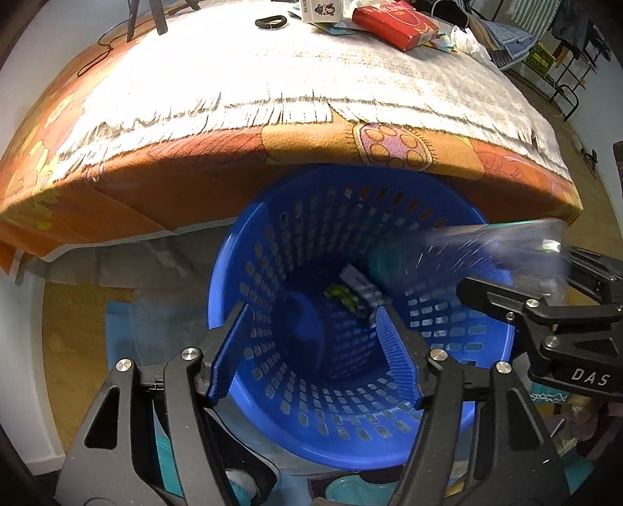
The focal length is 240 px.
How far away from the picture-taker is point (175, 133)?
0.124 metres

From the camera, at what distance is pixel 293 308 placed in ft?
1.145

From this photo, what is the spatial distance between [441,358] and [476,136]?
0.188m

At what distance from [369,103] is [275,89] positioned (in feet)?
0.223

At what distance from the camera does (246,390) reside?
12.5 cm

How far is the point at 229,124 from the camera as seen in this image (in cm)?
12.9

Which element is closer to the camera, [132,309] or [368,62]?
[368,62]

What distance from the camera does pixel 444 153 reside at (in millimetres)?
141

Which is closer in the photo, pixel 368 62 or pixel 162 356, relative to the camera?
pixel 368 62

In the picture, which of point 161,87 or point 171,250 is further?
point 171,250

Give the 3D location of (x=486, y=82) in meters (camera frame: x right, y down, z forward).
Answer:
(0.250, -0.235, 0.213)

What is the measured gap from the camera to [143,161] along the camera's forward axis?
119 millimetres

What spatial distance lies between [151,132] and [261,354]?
210mm

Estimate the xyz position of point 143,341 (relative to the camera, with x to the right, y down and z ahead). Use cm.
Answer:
(-31.9, 18.0, 34.3)

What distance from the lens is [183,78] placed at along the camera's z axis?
0.468 feet

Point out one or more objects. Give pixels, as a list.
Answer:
- bottle [486,253]
- blue perforated basket [272,248]
- blue-and-white snack packet [359,281]
- black hair tie [269,21]

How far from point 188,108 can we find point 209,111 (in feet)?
0.059

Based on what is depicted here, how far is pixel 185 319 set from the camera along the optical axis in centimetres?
37.6
